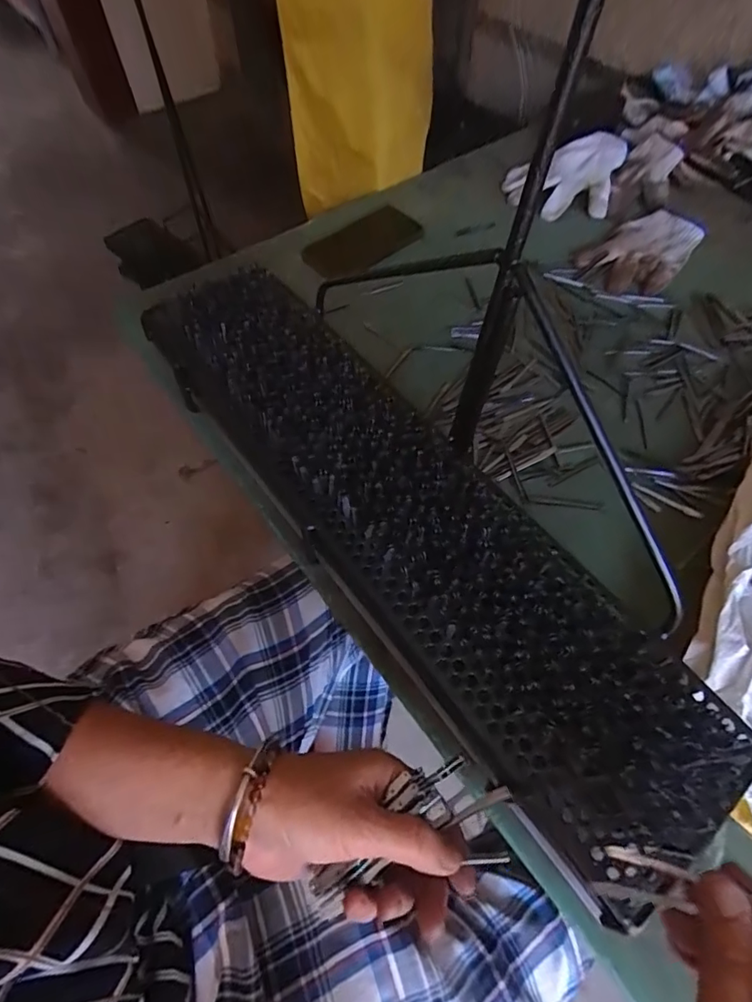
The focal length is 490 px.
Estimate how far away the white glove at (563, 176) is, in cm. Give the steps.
Edge pixels: (507, 202), (628, 147)
Real span: about 19.2 cm
Span in the image = sqrt((628 - 507)^2 + (202 - 147)^2) = 133 px
Distance = focal length * real span / span in the image = 490 * 19.2 / 133 = 70.7 cm
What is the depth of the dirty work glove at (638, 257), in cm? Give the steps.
Edge pixels: (604, 289), (702, 227)
Real span: about 15.4 cm
Span in the image = sqrt((702 - 604)^2 + (289 - 227)^2) = 116 px
Distance = focal length * real span / span in the image = 490 * 15.4 / 116 = 65.1 cm
